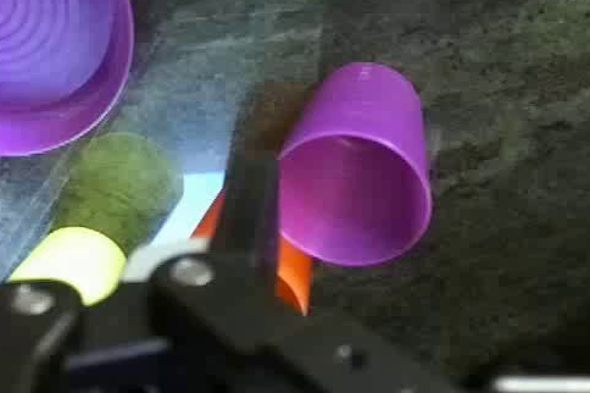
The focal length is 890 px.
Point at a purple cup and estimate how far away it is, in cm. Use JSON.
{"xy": [356, 217], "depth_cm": 44.7}
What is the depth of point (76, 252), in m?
0.535
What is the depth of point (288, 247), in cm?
46.0
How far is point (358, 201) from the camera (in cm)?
45.4
